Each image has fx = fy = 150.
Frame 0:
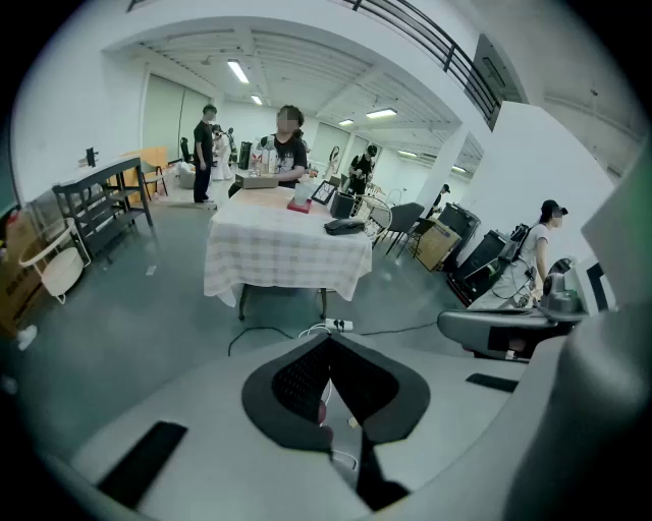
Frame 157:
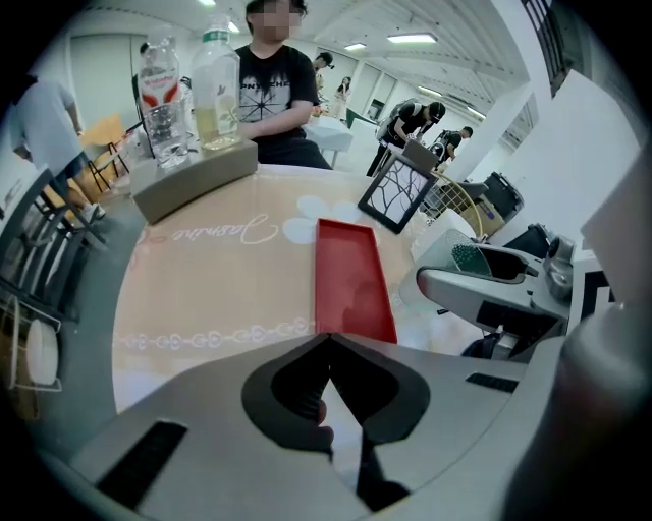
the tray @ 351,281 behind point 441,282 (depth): 11.7 cm
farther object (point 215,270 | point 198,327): point 215,270
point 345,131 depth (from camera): 137.1 cm
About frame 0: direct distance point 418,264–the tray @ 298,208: 213.5 cm
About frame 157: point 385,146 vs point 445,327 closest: point 445,327
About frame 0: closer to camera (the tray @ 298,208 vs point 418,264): the tray @ 298,208
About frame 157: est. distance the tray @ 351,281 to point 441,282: 12.9 cm
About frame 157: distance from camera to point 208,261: 17.6 cm
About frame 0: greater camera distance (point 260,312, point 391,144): point 391,144
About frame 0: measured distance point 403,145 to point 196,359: 719.5 cm
